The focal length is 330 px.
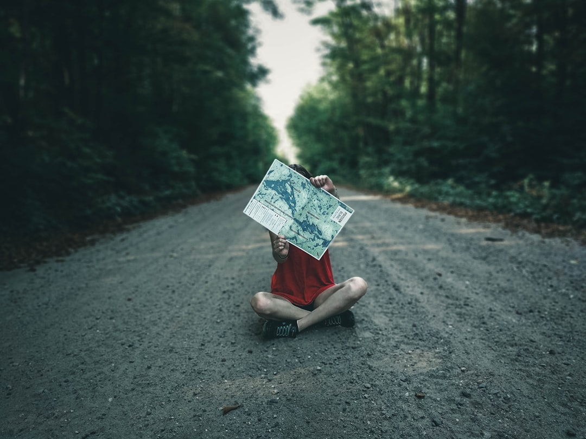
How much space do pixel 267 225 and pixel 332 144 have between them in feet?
116

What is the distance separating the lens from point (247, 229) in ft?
26.3

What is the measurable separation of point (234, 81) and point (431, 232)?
17.3 m

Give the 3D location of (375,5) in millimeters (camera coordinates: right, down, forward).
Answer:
(5421, -14151, 21547)

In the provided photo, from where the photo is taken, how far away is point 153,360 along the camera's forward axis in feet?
8.98

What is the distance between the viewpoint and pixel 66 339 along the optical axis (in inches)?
121

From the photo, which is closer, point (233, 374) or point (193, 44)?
point (233, 374)

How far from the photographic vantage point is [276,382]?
241cm

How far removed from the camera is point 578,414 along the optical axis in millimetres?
2002

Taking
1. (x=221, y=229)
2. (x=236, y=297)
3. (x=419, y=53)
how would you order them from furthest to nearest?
(x=419, y=53) → (x=221, y=229) → (x=236, y=297)

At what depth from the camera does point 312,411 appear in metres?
2.12

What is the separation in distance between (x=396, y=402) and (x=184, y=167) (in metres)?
15.4

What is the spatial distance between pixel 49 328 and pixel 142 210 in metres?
8.04

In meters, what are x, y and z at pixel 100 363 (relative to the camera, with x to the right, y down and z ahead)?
(-1.59, 1.19, 2.70)

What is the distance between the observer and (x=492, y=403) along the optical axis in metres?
2.12

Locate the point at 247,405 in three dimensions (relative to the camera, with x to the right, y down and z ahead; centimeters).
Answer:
(-31, 125, 219)

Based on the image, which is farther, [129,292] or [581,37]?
[581,37]

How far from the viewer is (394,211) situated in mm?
10312

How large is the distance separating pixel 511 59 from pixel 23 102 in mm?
16168

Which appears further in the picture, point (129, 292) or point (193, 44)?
point (193, 44)

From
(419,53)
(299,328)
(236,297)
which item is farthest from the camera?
(419,53)

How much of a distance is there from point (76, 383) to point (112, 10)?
13799 mm

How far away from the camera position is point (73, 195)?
27.5ft
